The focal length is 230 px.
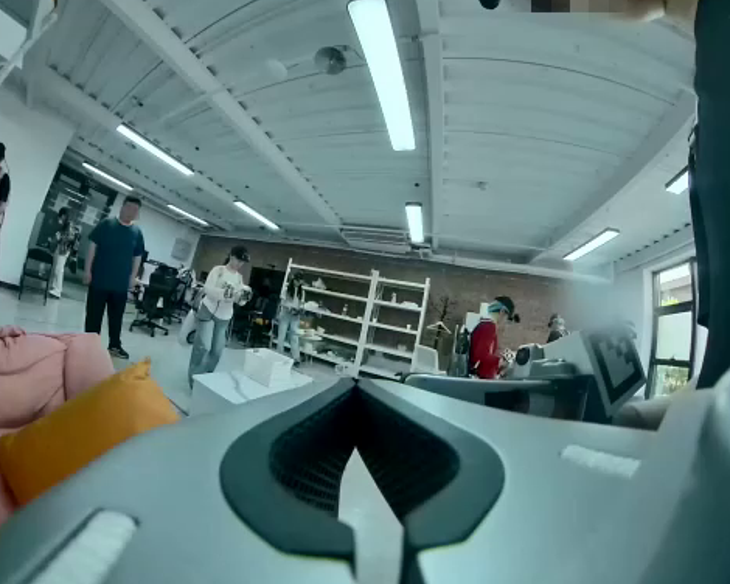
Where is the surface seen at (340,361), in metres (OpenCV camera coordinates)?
(-0.439, 1.294, 4.299)

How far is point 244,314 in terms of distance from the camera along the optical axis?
4182 mm

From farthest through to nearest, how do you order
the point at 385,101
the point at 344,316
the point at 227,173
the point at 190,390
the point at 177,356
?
1. the point at 344,316
2. the point at 227,173
3. the point at 177,356
4. the point at 190,390
5. the point at 385,101

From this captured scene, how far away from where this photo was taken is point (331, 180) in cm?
317.4

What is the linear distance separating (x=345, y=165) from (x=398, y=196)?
0.961 metres

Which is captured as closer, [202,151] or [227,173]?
[202,151]

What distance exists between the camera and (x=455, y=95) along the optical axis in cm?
142.6

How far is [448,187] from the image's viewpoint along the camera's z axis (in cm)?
273.9

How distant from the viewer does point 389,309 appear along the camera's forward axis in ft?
14.590

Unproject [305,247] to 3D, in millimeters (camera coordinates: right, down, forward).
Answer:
(-1305, -960, 4926)

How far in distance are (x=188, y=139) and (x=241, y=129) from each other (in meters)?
1.301

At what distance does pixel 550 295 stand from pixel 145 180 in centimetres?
859.8

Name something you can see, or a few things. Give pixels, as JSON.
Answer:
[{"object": "cushion", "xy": [83, 432]}]

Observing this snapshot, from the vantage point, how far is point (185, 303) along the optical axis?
14.055 ft

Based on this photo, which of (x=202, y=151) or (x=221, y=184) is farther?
(x=221, y=184)

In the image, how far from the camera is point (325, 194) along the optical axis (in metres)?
3.642

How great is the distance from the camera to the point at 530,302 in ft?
13.274

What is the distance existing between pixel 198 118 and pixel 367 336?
4.269m
